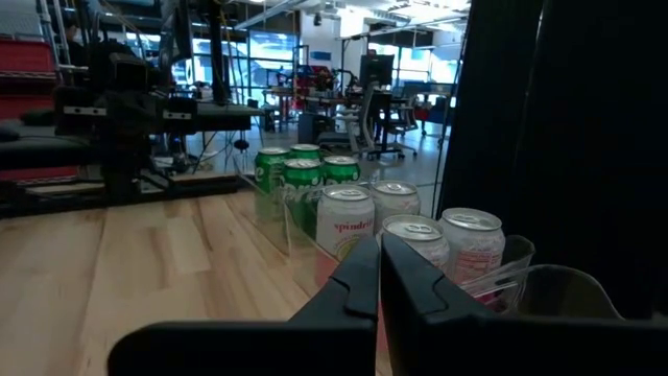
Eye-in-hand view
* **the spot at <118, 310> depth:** 35.9 centimeters.
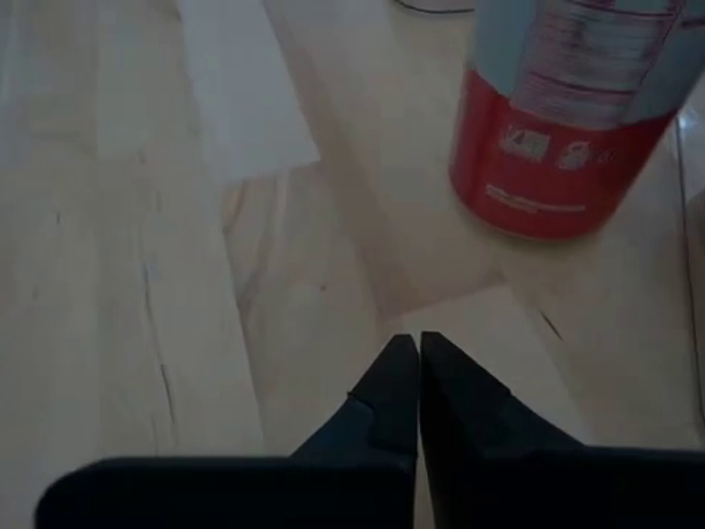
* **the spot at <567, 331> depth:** 15.3 centimeters.
